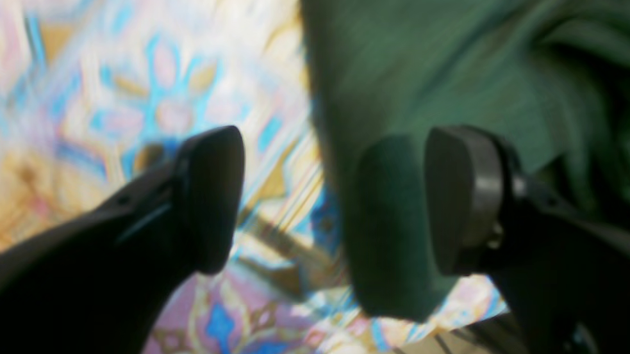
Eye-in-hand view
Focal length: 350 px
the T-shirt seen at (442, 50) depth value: 177 millimeters
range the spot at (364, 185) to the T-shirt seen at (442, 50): 82 millimeters
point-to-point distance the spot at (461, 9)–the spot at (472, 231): 148 millimeters
